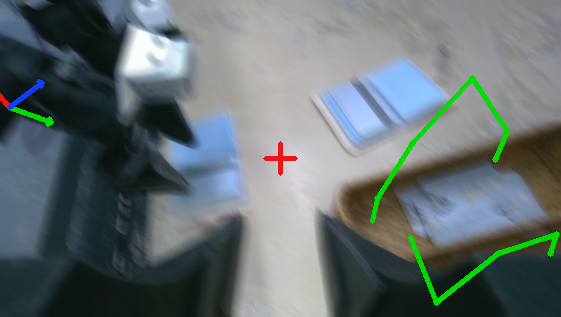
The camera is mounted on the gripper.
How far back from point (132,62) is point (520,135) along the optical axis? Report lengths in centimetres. 9cm
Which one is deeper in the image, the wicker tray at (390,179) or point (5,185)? Point (5,185)
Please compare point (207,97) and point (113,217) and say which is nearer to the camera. Point (113,217)
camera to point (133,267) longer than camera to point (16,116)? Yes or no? Yes
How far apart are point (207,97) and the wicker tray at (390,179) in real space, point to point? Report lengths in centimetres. 31cm
